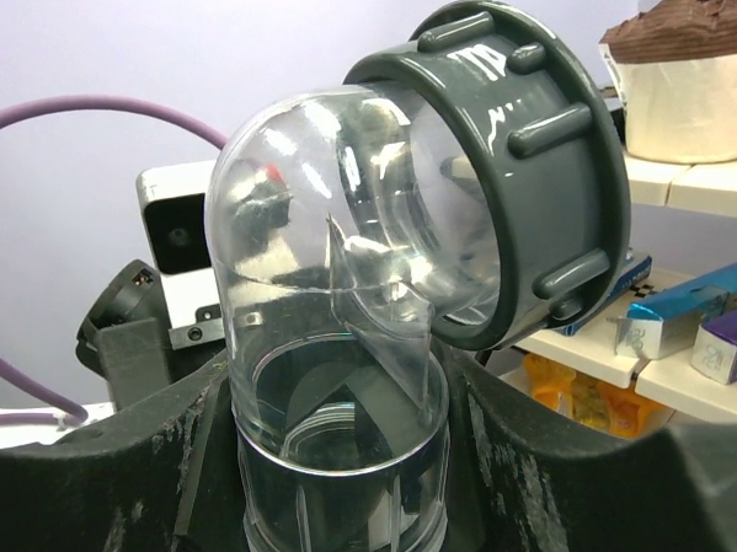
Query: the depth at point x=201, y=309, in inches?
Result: 8.3 inches
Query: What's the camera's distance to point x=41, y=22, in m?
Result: 0.461 meters
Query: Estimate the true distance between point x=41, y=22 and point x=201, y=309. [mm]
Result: 433 millimeters
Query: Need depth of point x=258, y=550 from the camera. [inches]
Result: 4.2 inches
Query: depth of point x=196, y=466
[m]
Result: 0.088 meters
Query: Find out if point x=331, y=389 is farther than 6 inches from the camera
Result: no
